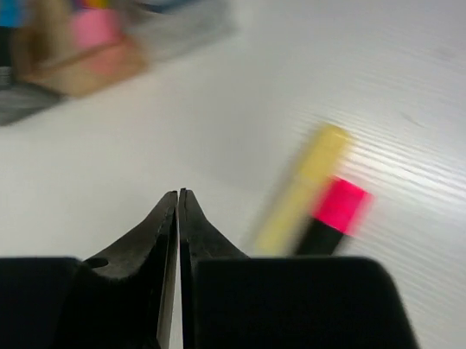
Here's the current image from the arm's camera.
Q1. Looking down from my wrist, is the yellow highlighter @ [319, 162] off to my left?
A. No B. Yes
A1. A

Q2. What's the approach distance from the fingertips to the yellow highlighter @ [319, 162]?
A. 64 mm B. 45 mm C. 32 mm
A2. A

